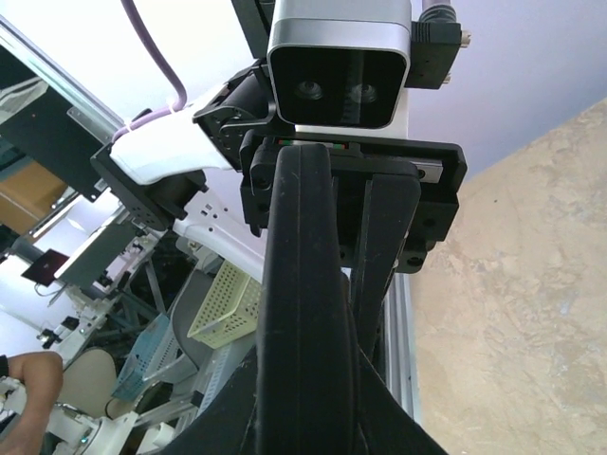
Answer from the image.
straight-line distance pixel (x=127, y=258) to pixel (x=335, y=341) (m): 3.81
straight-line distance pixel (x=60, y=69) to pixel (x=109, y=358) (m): 1.29
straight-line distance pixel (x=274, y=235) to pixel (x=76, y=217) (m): 4.46
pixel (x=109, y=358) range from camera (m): 1.59
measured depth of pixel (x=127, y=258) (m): 3.48
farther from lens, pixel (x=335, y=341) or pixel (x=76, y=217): pixel (x=76, y=217)
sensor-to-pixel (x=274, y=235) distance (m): 0.07
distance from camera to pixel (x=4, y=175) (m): 4.00
